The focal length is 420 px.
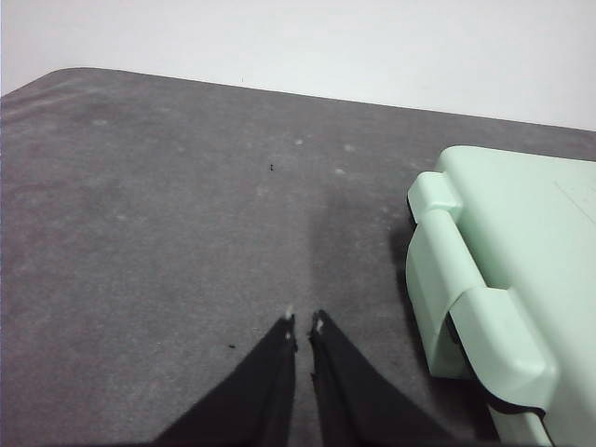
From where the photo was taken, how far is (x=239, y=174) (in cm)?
44.1

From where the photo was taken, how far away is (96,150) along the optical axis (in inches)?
17.59

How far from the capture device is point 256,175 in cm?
44.3

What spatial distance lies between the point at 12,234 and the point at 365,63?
538mm

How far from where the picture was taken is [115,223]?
0.345 metres

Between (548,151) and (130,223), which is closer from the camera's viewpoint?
(130,223)

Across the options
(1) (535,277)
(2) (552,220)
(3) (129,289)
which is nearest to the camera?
(1) (535,277)

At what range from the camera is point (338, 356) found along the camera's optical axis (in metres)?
0.092

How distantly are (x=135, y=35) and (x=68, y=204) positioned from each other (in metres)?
0.401

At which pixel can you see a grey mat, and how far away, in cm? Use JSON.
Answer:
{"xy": [169, 234], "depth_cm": 34.2}

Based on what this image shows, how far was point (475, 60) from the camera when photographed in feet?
2.177

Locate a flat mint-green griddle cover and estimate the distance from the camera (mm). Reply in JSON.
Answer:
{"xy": [521, 242], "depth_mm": 228}

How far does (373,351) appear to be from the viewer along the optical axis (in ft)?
0.877

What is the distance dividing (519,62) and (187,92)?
51.4cm

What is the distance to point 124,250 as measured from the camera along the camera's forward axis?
0.319m

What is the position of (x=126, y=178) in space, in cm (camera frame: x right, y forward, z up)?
(-17.1, 40.6, 4.4)

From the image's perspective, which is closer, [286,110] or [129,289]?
[129,289]

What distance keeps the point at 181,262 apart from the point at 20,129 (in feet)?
0.972

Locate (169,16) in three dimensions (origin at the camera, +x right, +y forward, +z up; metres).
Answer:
(-0.203, 0.633, 0.310)
